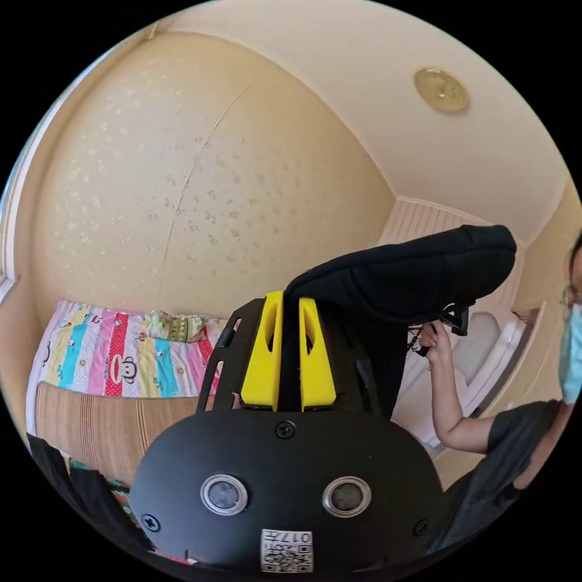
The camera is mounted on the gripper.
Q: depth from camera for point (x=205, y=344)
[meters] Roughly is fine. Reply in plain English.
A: Point (x=205, y=344) lies at roughly 1.10 meters from the camera.
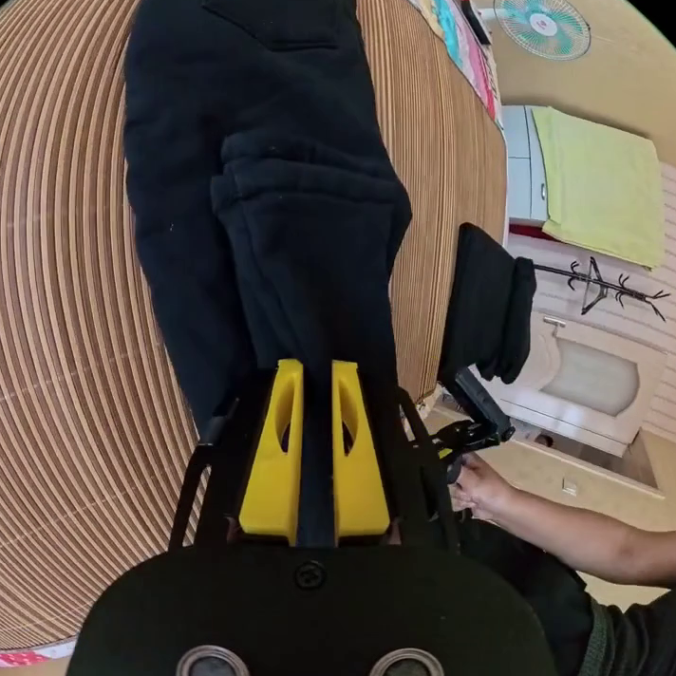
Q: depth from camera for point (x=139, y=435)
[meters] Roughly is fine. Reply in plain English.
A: Point (x=139, y=435) lies at roughly 0.15 meters from the camera.
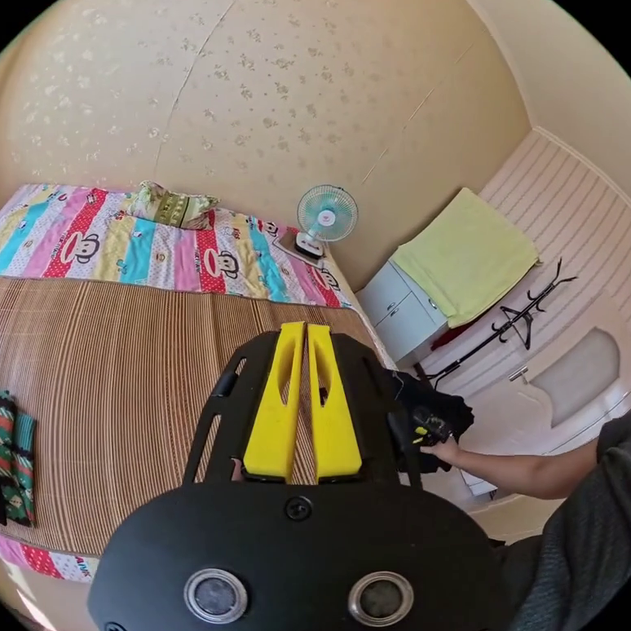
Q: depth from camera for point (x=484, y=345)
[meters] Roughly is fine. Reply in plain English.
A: Point (x=484, y=345) lies at roughly 1.71 meters from the camera.
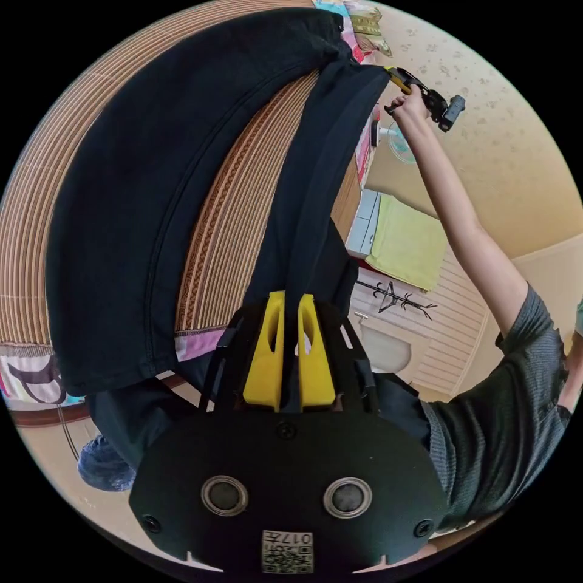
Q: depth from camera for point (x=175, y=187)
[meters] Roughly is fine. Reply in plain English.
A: Point (x=175, y=187) lies at roughly 0.12 meters from the camera.
